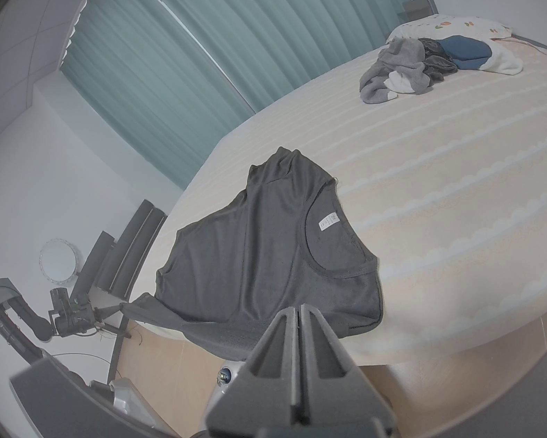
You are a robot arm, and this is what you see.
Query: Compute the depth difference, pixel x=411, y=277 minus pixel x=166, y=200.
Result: -223.4 cm
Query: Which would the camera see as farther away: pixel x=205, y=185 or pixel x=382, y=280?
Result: pixel x=205, y=185
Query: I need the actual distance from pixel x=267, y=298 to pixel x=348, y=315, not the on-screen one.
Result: 11.9 cm
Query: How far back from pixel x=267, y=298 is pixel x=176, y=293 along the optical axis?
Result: 15.7 cm
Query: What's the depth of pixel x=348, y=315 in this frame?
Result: 16.0 cm
